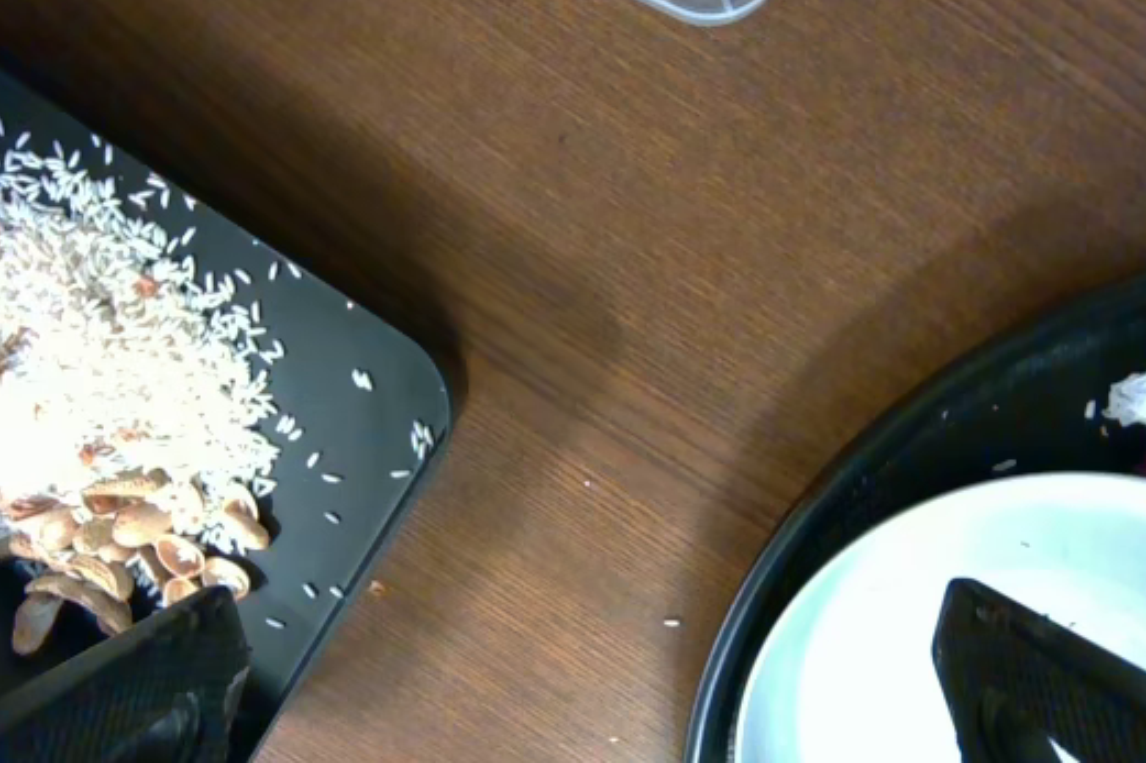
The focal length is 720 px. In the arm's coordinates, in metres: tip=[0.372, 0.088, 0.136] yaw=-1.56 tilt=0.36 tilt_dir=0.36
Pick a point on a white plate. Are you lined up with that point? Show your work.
White plate: at (1125, 555)
Going straight down, the gripper lands at: (646, 420)
Gap right in the image: about 0.147 m
Gap up in the image: about -0.035 m
Image right, in the arm's axes = (cos(yaw), sin(yaw)) = (cos(-1.56), sin(-1.56)) = (0.011, -1.000)
Image up, in the arm's axes = (-sin(yaw), cos(yaw)) = (1.000, 0.011)
Move = gap right * image right + gap up * image up = 0.147 * (0.011, -1.000) + (-0.035) * (1.000, 0.011) = (-0.033, -0.147) m
Target = tip + move = (0.372, 0.088) + (-0.033, -0.147) = (0.339, -0.059) m
Distance to move = sqrt((-0.033)^2 + (-0.147)^2) = 0.151 m
Lined up (within 0.02 m)? 0.151 >= 0.02, so no
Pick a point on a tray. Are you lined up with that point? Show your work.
Tray: at (993, 421)
Going straight down, the gripper lands at: (646, 420)
Gap right in the image: about 0.105 m
Gap up in the image: about 0.006 m
Image right, in the arm's axes = (cos(yaw), sin(yaw)) = (cos(-1.56), sin(-1.56)) = (0.011, -1.000)
Image up, in the arm's axes = (-sin(yaw), cos(yaw)) = (1.000, 0.011)
Move = gap right * image right + gap up * image up = 0.105 * (0.011, -1.000) + 0.006 * (1.000, 0.011) = (0.007, -0.105) m
Target = tip + move = (0.372, 0.088) + (0.007, -0.105) = (0.379, -0.017) m
Distance to move = sqrt(0.007^2 + (-0.105)^2) = 0.105 m
Lined up (within 0.02 m)? 0.105 >= 0.02, so no
